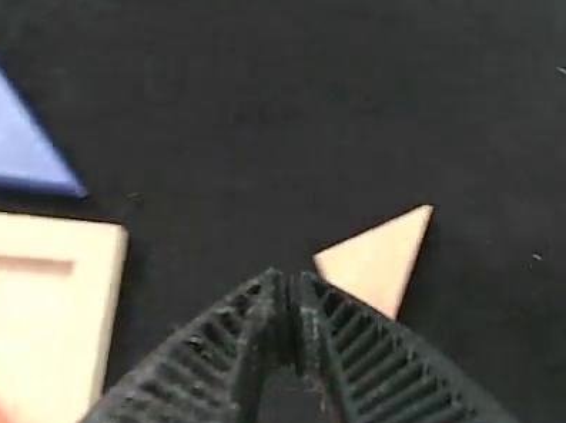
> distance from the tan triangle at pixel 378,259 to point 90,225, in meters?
It comes to 0.075 meters.
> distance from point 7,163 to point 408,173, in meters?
It comes to 0.107 meters.
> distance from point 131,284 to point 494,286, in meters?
It comes to 0.097 meters.
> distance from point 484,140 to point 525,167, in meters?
It comes to 0.014 meters.
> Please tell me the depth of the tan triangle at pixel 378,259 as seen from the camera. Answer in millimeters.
167 millimeters or so.
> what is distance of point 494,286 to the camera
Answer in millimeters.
The depth is 173 millimeters.
